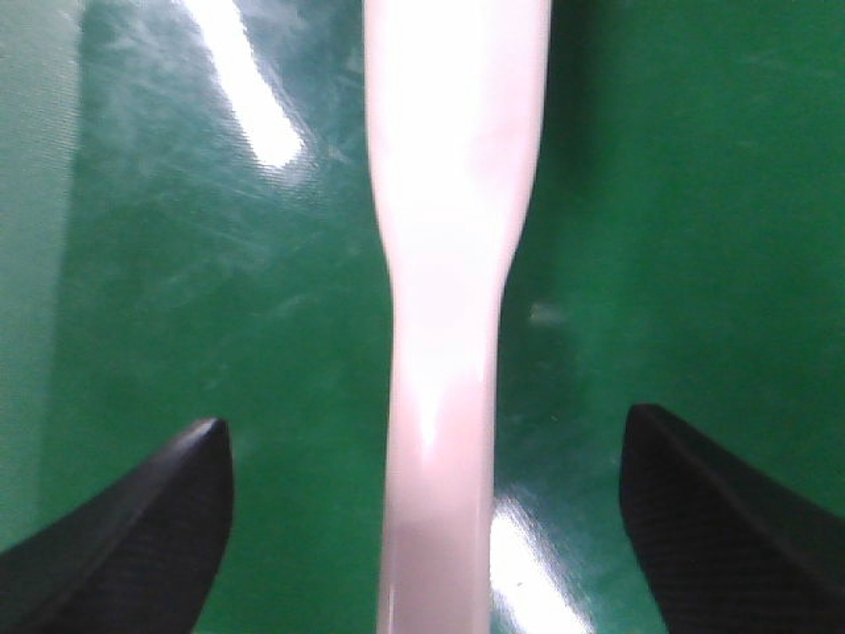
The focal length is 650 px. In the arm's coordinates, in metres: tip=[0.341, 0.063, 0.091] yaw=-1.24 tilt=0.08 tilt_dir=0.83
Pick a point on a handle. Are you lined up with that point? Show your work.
Handle: pixel (441, 330)
Spot straight below the gripper: (428, 411)
Offset right in the picture ≈ 0.002 m
Offset up in the picture ≈ 0.016 m
Picture right, in the arm's axes = (cos(yaw), sin(yaw)) = (cos(-1.24), sin(-1.24)) = (0.325, -0.946)
Picture up, in the arm's axes = (-sin(yaw), cos(yaw)) = (0.946, 0.325)
Move = offset right * picture right + offset up * picture up = 0.002 * (0.325, -0.946) + 0.016 * (0.946, 0.325) = (0.016, 0.003) m
Goal = tip + move = (0.341, 0.063) + (0.016, 0.003) = (0.357, 0.066) m
Length of the move = sqrt(0.016^2 + 0.003^2) = 0.016 m
Lined up (within 0.02 m)? 0.016 < 0.02, so yes
